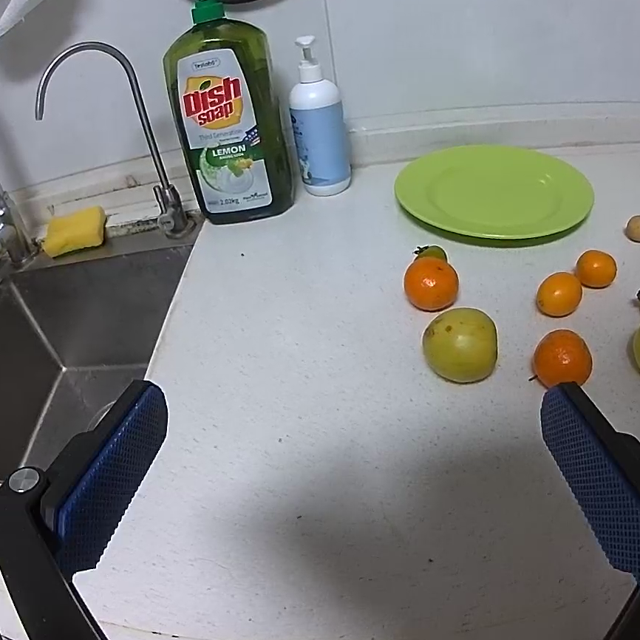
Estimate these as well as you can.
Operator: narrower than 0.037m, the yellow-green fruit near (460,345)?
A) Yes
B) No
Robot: B) No
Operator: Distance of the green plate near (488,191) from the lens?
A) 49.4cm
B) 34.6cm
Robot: A) 49.4cm
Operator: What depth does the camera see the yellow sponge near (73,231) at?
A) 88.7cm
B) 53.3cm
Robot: B) 53.3cm
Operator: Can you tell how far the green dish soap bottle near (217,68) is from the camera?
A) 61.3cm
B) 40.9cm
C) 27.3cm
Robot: B) 40.9cm
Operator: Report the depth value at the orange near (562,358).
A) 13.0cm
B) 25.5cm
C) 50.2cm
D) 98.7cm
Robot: B) 25.5cm
